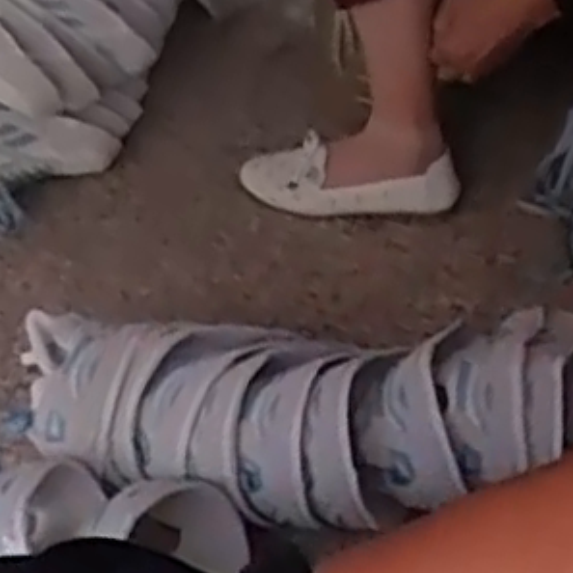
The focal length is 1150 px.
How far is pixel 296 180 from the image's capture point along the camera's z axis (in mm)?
1245

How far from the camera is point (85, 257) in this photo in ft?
3.910

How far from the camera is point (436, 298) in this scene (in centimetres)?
117.6

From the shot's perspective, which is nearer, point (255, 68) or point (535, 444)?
point (535, 444)

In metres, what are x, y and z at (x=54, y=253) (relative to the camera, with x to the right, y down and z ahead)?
(-0.243, -0.035, 1.201)

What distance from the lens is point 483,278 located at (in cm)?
118.3

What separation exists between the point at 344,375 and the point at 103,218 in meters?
0.406

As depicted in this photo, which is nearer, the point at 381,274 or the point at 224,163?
the point at 381,274

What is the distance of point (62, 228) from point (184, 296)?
0.513 feet

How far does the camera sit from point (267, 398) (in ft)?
3.046

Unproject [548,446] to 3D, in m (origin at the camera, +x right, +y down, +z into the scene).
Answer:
(0.207, 0.126, 0.918)

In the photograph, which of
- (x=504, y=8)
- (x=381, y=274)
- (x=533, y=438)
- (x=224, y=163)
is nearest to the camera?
(x=533, y=438)

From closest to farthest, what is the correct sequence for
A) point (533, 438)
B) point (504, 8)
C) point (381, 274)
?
point (533, 438)
point (504, 8)
point (381, 274)

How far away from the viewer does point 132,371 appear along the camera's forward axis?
0.949 meters

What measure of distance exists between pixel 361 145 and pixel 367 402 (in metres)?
0.352

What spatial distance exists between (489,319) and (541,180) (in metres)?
0.186

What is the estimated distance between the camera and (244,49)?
1446 mm

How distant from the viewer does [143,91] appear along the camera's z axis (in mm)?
1380

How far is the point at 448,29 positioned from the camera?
1.094 metres

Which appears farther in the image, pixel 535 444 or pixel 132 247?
pixel 132 247

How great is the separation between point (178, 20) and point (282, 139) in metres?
0.197

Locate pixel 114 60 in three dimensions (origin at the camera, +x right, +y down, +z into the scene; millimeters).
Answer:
(-193, -254, 1282)

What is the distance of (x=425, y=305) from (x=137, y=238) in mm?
308
